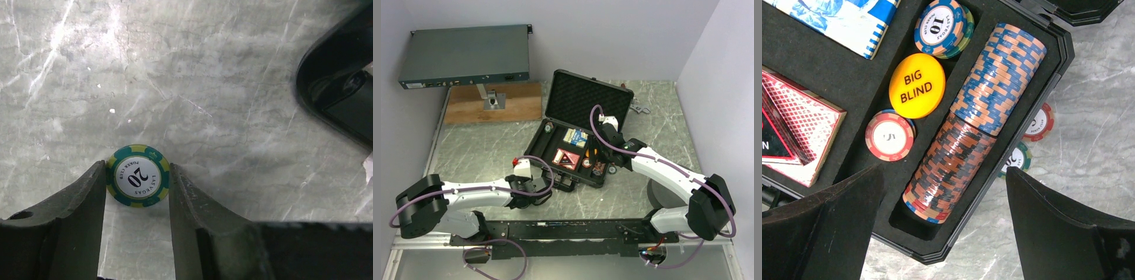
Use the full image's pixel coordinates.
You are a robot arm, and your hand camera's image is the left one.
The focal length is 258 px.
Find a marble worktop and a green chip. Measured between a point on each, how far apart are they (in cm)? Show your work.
Marble worktop: at (17, 83), depth ≈ 14.6 cm
Green chip: at (138, 175), depth ≈ 14.8 cm
Difference in the image plane ≈ 8.6 cm
Depth difference = 14.8 − 14.6 = 0.2 cm
Distance = √(difference in the image plane² + depth difference²) = √(8.6² + 0.2²) = 8.6 cm
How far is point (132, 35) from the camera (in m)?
0.13
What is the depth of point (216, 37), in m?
0.13
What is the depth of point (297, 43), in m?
0.13
